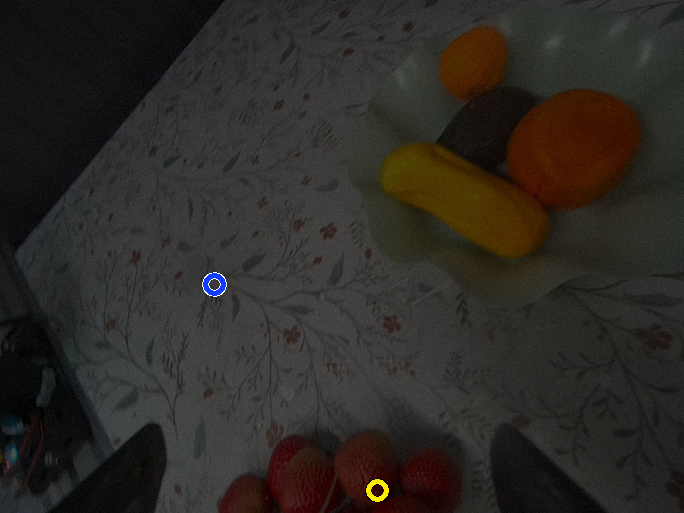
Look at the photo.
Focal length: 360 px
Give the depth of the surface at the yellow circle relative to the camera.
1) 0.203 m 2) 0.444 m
1)
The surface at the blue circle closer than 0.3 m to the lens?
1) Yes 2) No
2)
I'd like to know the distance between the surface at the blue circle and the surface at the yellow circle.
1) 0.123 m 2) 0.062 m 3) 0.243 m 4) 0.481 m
3)
